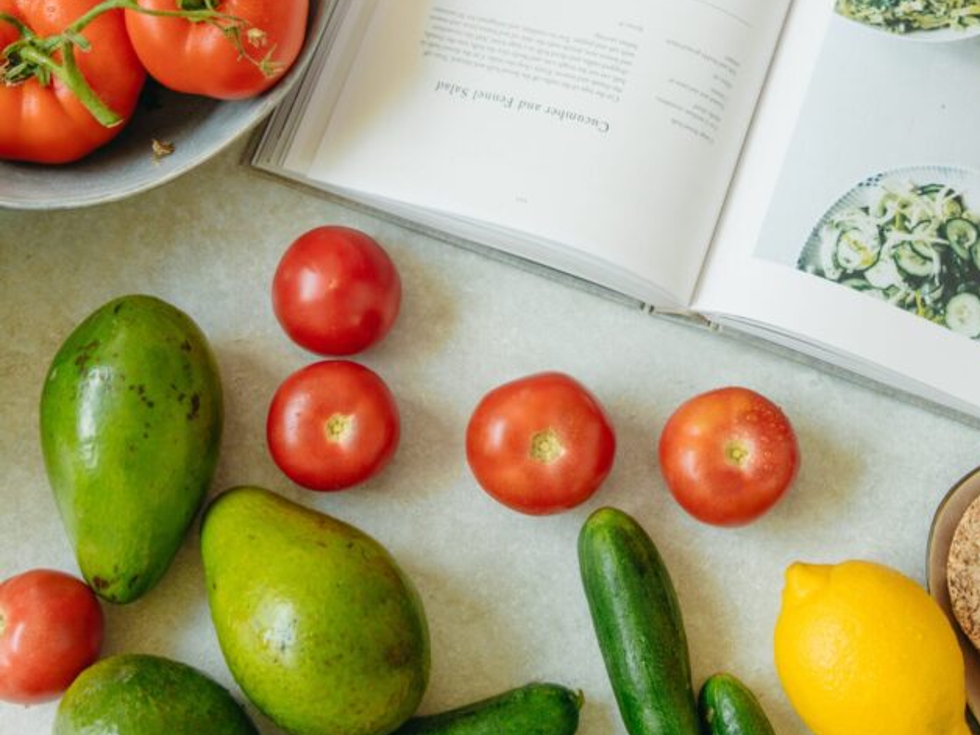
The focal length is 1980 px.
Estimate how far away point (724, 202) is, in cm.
92.8
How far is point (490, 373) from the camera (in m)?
0.926
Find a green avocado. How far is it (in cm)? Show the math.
Location: (131, 439)
Endpoints: (119, 601), (141, 295)
Span in the image = sqrt((141 - 119)**2 + (601 - 295)**2) = 307 px
Actual span ~ 13.2 cm
Distance = focal length * actual span / span in the image = 1980 * 13.2 / 307 = 85.1 cm
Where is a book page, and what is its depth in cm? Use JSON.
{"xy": [587, 5], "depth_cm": 93.1}
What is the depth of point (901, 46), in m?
0.937
